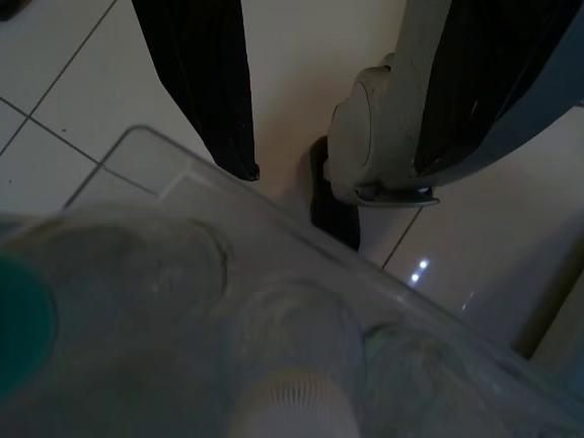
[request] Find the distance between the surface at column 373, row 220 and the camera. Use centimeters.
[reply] Its depth is about 63.1 cm.
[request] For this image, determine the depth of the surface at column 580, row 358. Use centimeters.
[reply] Around 53.7 cm.
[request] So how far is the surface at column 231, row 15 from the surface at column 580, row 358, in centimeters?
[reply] It's about 65.6 cm.
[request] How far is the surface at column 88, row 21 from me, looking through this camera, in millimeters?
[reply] Approximately 618 mm.
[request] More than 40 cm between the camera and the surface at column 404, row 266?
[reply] yes
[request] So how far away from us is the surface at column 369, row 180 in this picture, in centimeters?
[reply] Depth: 31.6 cm.
